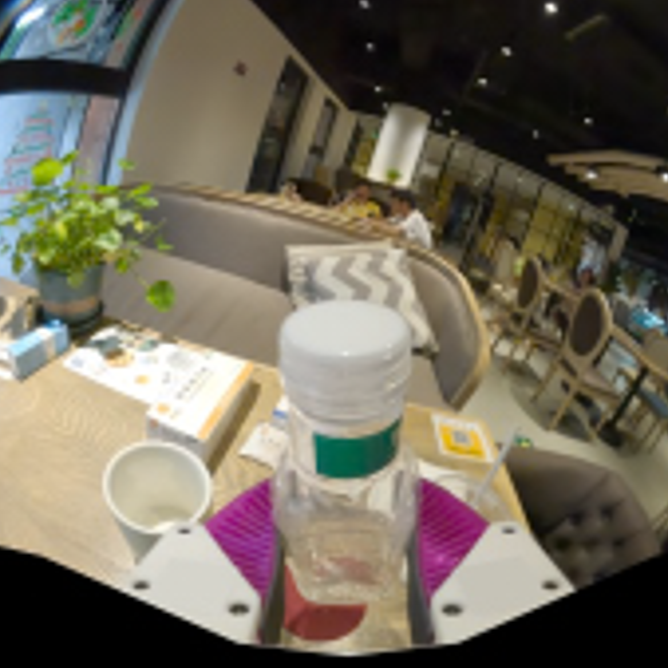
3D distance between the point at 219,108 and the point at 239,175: 0.9 meters
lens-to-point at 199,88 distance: 1.7 meters
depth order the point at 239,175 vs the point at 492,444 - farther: the point at 239,175
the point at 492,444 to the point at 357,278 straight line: 0.8 meters
